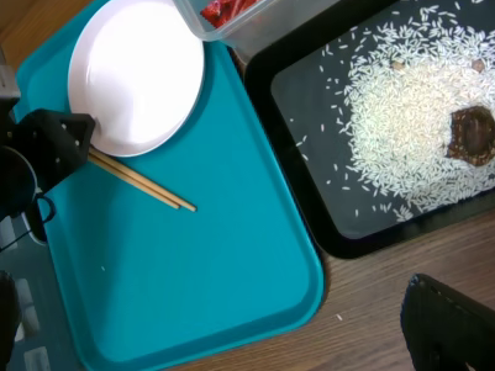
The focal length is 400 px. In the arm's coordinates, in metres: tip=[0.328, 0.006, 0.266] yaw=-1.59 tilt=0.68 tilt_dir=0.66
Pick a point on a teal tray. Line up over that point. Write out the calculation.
Teal tray: pixel (185, 284)
Where the gripper would land: (357, 214)
Gap right in the image ≈ -0.168 m
Gap up in the image ≈ -0.079 m
Image right, in the arm's axes = (cos(yaw), sin(yaw)) = (cos(-1.59), sin(-1.59)) = (-0.019, -1.000)
Image up, in the arm's axes = (-sin(yaw), cos(yaw)) = (1.000, -0.019)
Move = gap right × image right + gap up × image up = -0.168 × (-0.019, -1.000) + (-0.079) × (1.000, -0.019) = (-0.076, 0.170) m
New position = tip + move = (0.328, 0.006) + (-0.076, 0.170) = (0.252, 0.176) m
Length of the move = √((-0.076)² + 0.170²) = 0.186 m
Lined up before the move (within 0.02 m)? 0.186 ≥ 0.02, so no
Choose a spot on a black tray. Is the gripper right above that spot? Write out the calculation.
Black tray: pixel (290, 97)
Where the gripper would land: (357, 214)
Gap right in the image ≈ -0.056 m
Gap up in the image ≈ 0.103 m
Image right, in the arm's axes = (cos(yaw), sin(yaw)) = (cos(-1.59), sin(-1.59)) = (-0.019, -1.000)
Image up, in the arm's axes = (-sin(yaw), cos(yaw)) = (1.000, -0.019)
Move = gap right × image right + gap up × image up = -0.056 × (-0.019, -1.000) + 0.103 × (1.000, -0.019) = (0.104, 0.054) m
New position = tip + move = (0.328, 0.006) + (0.104, 0.054) = (0.432, 0.060) m
Length of the move = √(0.104² + 0.054²) = 0.117 m
Lined up (within 0.02 m)? 0.117 ≥ 0.02, so no
